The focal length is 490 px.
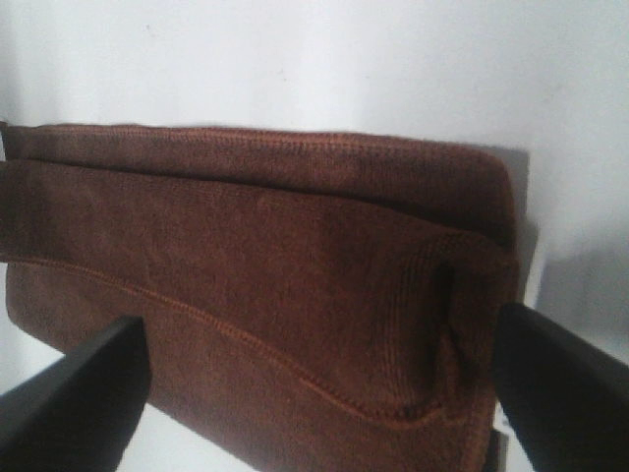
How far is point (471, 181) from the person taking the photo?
134 millimetres

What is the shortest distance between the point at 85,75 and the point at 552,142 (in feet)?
0.775

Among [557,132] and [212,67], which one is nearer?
[557,132]

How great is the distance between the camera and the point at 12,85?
32.4 centimetres

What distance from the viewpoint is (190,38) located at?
0.683 feet

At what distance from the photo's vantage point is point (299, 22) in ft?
0.563

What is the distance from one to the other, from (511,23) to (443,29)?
1.9cm

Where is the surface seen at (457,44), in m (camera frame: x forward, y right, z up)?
(0.139, 0.040, 0.049)

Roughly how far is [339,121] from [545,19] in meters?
0.069

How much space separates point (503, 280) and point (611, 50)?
0.060m

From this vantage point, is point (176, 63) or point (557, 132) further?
point (176, 63)

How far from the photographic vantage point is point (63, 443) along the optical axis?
0.083 m

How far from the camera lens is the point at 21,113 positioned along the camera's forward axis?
0.324 m

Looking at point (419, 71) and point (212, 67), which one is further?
point (212, 67)

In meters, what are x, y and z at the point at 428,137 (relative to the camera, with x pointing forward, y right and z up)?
(0.150, 0.034, 0.025)

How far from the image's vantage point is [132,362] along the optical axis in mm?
110

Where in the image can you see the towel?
(246, 275)

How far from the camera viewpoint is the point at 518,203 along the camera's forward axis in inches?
5.39
